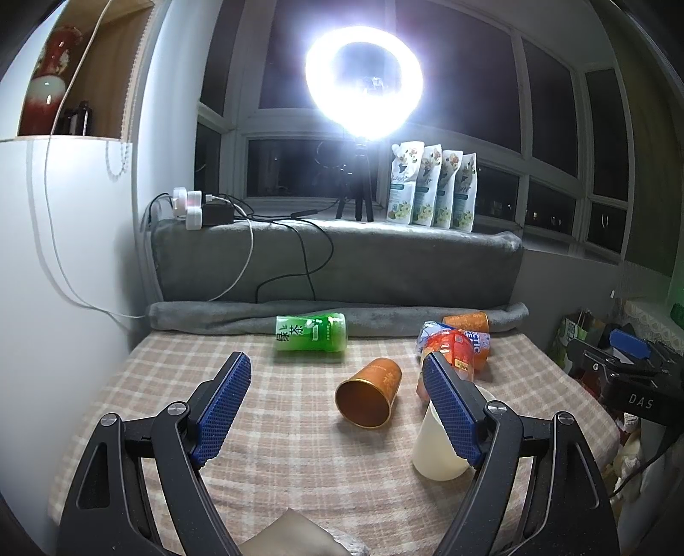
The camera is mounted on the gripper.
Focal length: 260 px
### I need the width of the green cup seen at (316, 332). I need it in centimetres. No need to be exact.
6 cm

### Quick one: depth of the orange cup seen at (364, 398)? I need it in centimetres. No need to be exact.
32 cm

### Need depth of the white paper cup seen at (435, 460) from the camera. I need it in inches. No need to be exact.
8 in

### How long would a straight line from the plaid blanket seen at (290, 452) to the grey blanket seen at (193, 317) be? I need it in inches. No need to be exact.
13 in

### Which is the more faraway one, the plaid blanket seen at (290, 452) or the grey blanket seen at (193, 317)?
the grey blanket

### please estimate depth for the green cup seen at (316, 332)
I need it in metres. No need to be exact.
0.41 m

